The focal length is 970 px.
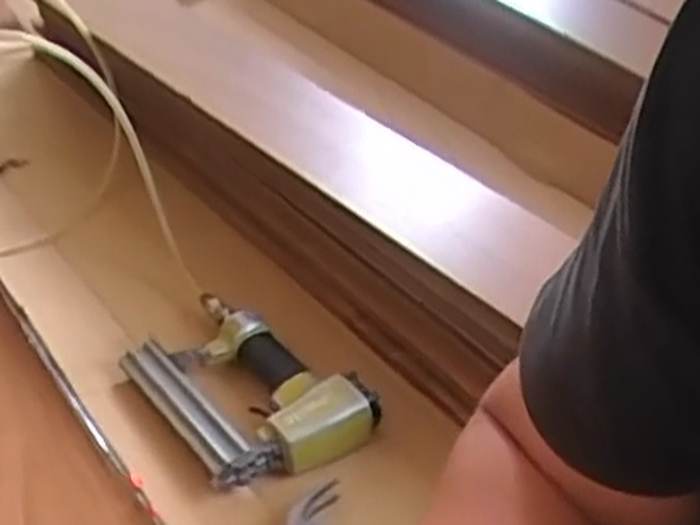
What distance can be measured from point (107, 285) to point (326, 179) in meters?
0.315

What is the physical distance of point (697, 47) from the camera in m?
0.277

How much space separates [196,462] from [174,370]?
0.122 meters

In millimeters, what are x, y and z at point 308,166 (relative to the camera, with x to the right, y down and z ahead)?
(-44, -104, 1049)

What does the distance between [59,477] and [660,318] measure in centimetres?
77.4

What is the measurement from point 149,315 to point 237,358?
0.440ft

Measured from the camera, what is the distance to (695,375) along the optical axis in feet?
0.977

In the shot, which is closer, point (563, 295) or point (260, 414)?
point (563, 295)

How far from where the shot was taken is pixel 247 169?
1.281 metres

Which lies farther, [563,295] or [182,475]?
[182,475]

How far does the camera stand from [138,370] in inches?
40.61

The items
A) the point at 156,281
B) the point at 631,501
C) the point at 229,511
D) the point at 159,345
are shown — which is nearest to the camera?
the point at 631,501

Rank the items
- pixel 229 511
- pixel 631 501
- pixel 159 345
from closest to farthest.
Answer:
pixel 631 501 < pixel 229 511 < pixel 159 345

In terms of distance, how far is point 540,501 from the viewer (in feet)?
1.099

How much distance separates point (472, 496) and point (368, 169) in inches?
29.31

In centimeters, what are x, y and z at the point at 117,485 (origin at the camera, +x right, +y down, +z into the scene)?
(-22.4, 21.5, 95.0)

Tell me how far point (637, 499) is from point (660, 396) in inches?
1.90

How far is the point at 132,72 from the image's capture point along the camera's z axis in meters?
1.424

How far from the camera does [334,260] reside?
3.538 ft

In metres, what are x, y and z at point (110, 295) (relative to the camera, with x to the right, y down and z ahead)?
(-0.278, 0.039, 1.146)

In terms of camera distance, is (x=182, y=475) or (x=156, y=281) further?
(x=156, y=281)

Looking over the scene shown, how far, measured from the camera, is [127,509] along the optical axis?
3.040ft

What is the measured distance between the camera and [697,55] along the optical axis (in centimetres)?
27.4
